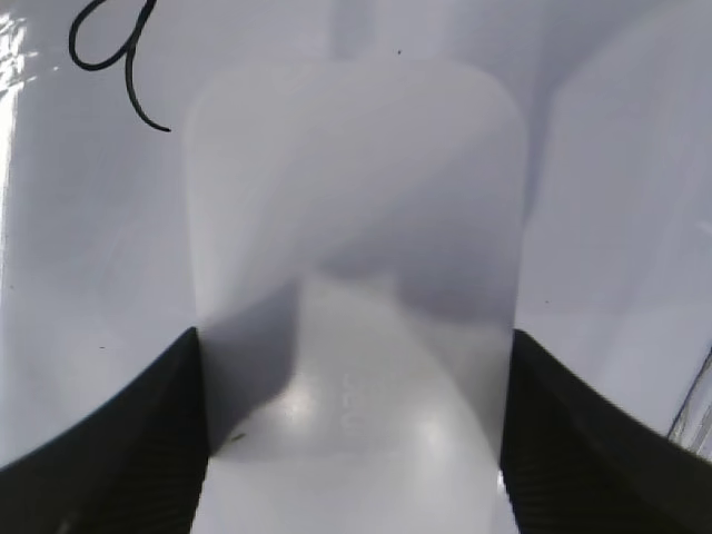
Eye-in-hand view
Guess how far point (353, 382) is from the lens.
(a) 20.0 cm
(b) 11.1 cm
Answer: b
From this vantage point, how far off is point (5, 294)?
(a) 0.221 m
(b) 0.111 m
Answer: a
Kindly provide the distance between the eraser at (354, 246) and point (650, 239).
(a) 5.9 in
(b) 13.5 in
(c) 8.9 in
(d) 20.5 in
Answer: a
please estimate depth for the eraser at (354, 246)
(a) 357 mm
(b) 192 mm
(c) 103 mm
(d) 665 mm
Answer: c
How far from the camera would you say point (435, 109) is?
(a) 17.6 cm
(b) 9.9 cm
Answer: b
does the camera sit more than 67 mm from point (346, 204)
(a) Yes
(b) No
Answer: a
